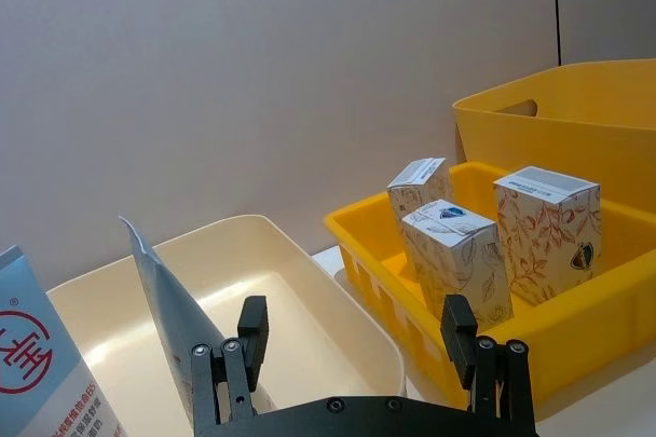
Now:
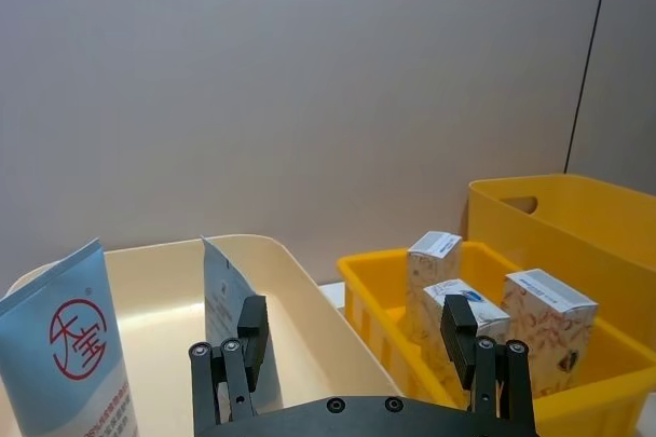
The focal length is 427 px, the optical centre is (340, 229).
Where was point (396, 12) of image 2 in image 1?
out of view
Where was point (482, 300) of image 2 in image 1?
[465, 214]
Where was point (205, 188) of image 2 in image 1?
[175, 181]
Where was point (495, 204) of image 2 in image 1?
[482, 116]
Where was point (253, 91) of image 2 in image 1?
[190, 68]
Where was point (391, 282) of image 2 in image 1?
[388, 227]
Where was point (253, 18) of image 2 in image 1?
out of view
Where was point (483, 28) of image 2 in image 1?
out of view
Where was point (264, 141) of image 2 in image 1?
[220, 117]
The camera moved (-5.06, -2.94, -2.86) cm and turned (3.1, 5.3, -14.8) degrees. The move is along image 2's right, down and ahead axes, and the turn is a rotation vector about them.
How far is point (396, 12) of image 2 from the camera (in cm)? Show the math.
Match in image 1: out of view, so can't triangulate
Estimated depth ≈ 45.6 cm
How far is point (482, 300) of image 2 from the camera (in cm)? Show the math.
Match in image 1: (465, 214)
Lens distortion: small
Corrected for the turn = (465, 214) rotated by (-3.1, -5.3, 14.8) degrees = (420, 264)
Disparity in x = 420 − 482 = -62 px
Pixels from centre = 420 − 340 = 80 px
Depth = (focal length × move right − pixels from centre × move ahead) / disparity = (427 × (-5.06) − 80 × (-2.86)) / (-62) = (-2160.62 − (-228.8)) / (-62) = -1931.82 / (-62) = 31.2 cm
